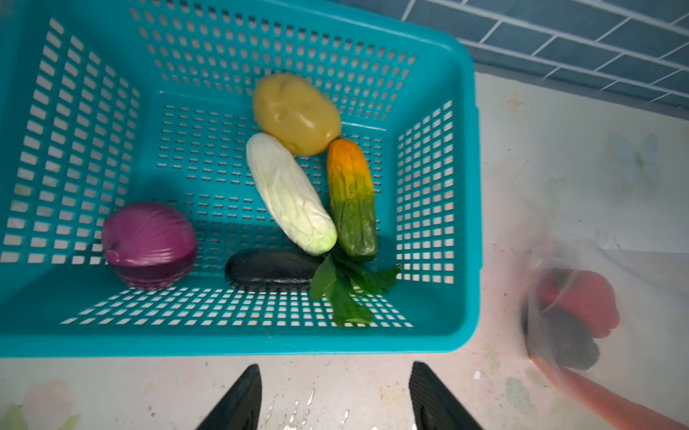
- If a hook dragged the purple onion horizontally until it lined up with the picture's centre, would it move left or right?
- right
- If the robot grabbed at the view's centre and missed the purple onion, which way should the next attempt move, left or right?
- left
